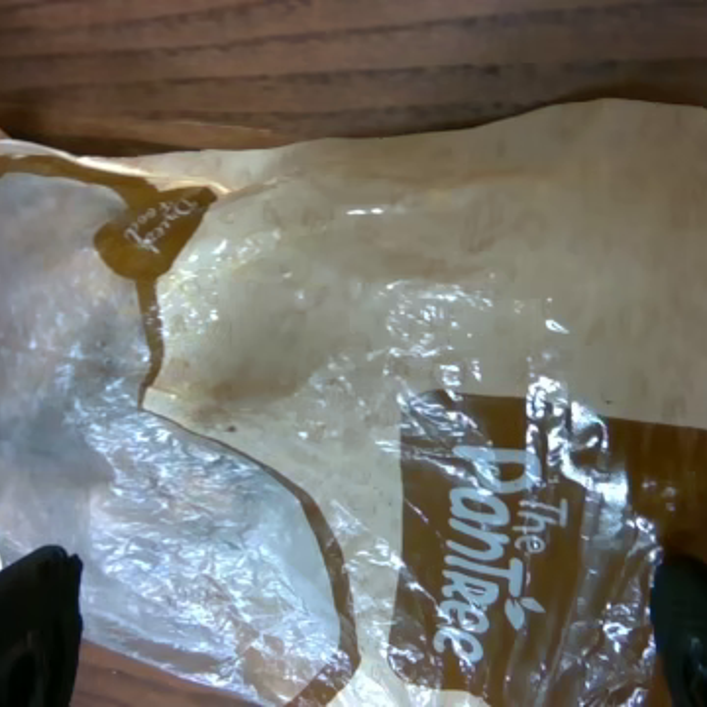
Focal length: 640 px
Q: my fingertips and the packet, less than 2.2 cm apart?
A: No
